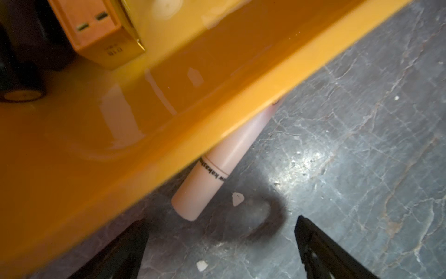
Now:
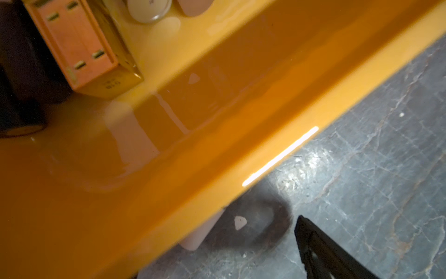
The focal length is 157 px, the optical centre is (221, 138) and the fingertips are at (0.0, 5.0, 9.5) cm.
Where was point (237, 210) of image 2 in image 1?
[235, 186]
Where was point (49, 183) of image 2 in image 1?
[47, 150]
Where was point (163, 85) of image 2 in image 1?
[163, 59]
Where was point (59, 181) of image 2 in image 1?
[57, 149]
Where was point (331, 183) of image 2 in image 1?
[327, 163]
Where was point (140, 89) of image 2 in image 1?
[141, 61]
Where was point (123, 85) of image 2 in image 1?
[125, 54]
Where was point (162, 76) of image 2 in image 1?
[163, 49]
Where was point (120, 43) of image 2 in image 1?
[123, 11]
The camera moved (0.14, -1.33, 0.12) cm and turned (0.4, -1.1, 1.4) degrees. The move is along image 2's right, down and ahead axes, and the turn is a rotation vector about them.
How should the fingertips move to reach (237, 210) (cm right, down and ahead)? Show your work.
Same point in image 1: (235, 186)
Lens distortion: small
With the camera's turn undone = (235, 186) rotated by (-0.4, 1.1, -1.4) degrees = (239, 187)
Shift in y = 187 − 210 = -23 px
Pixels from centre = 187 − 138 = 49 px
Depth = (focal length × move down − pixels from centre × move ahead) ÷ shift = (157 × (-1.33) − 49 × 0.12) ÷ (-23) = (-208.81 − 5.88) ÷ (-23) = -214.69 ÷ (-23) = 9.3 cm
Right of the camera ≈ 1.0 cm
Down from the camera ≈ 4.0 cm
From the fingertips = (right, down, depth) − fingertips = (1.0, 4.0, 9.3) − (0.0, 5.0, 9.5) = (1.0, -1.0, -0.2) cm
Would the fingertips close on that exact spot? yes
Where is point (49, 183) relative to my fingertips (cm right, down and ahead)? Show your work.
Same point in image 1: (47, 150)
Lens distortion: small, but non-square pixels can throw off triangulation
Estimated depth ≈ 8.0 cm
Right of the camera ≈ -8.8 cm
Down from the camera ≈ 2.1 cm
From the fingertips = (right, down, depth) − fingertips = (-8.8, 2.1, 8.0) − (0.0, 5.0, 9.5) = (-8.8, -2.9, -1.5) cm
Would the fingertips close on that exact spot? no
